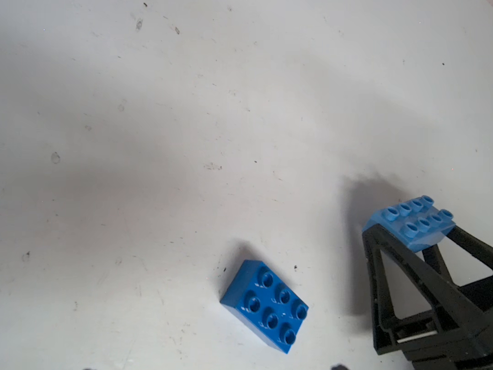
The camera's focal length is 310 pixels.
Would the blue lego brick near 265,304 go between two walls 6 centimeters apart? Yes
